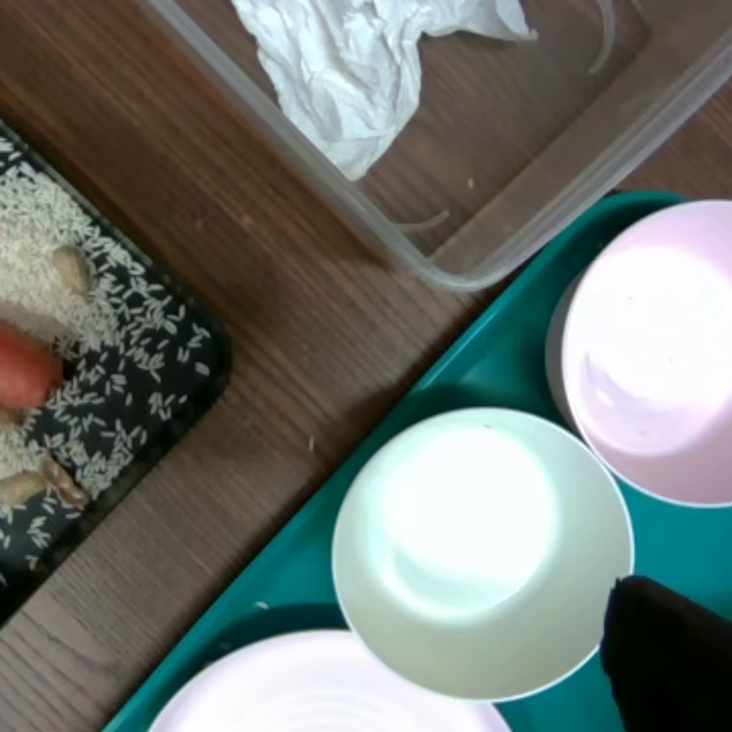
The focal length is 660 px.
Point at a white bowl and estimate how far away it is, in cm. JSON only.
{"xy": [482, 545], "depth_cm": 29.6}
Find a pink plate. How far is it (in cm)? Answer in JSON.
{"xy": [301, 682], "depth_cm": 30.6}
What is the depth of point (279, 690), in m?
0.31
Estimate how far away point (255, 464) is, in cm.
30.7
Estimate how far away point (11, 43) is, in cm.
29.3
